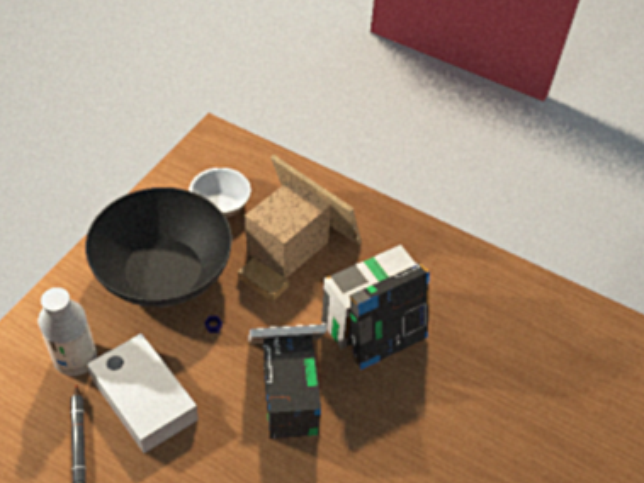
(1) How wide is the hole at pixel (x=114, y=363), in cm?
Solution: 2 centimeters
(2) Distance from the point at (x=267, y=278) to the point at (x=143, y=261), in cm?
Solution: 16 centimeters
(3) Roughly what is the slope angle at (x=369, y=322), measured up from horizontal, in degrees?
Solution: 77 degrees
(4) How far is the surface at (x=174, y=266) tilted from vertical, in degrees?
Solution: 90 degrees
